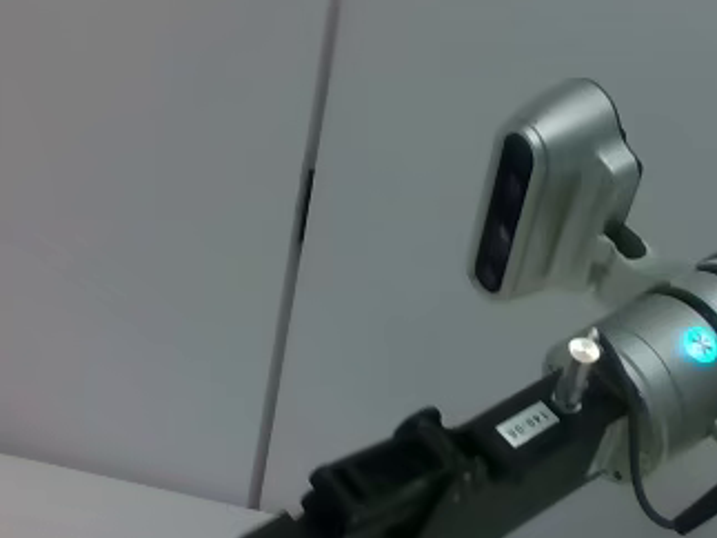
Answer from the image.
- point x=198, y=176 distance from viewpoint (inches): 31.7
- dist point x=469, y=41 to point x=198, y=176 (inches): 7.0
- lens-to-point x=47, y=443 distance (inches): 32.8
